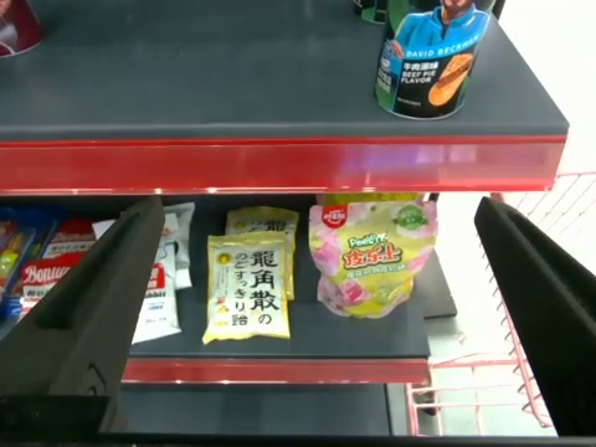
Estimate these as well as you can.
> Depth check: which is nearer the camera, the surface at (299, 179) or the surface at (266, 307)?
a. the surface at (299, 179)
b. the surface at (266, 307)
a
> What distance is there between the surface at (379, 312) and the surface at (165, 171)?
a. 53.5 centimetres
b. 27.7 centimetres
a
> Farther one, the surface at (286, 271) or the surface at (400, 212)?
a. the surface at (400, 212)
b. the surface at (286, 271)
b
